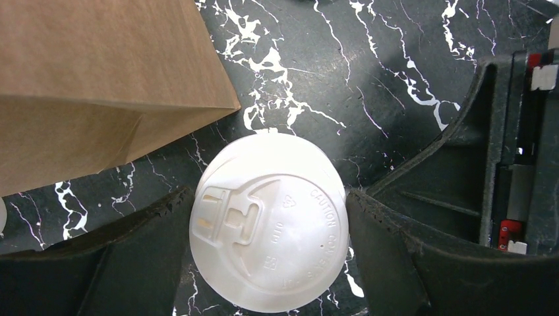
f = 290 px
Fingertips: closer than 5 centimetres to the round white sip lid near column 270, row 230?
yep
